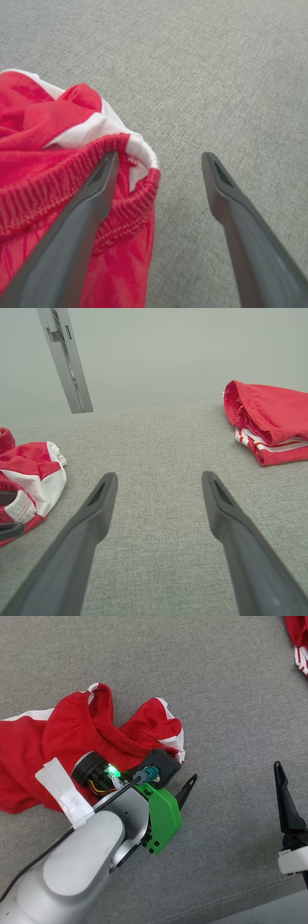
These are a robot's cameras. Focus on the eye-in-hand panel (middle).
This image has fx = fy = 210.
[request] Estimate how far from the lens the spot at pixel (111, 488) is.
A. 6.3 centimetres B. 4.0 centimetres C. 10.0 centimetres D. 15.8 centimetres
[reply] C.
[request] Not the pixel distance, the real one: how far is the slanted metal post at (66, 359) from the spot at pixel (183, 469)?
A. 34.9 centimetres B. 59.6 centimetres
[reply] B.
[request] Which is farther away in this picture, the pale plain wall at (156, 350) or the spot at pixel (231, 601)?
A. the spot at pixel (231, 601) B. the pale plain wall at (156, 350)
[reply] B.
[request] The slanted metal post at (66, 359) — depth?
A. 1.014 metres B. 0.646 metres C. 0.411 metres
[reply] B.
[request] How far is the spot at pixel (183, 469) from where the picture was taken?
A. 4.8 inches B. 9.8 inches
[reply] B.
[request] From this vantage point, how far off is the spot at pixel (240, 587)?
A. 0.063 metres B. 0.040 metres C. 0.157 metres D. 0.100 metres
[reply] A.
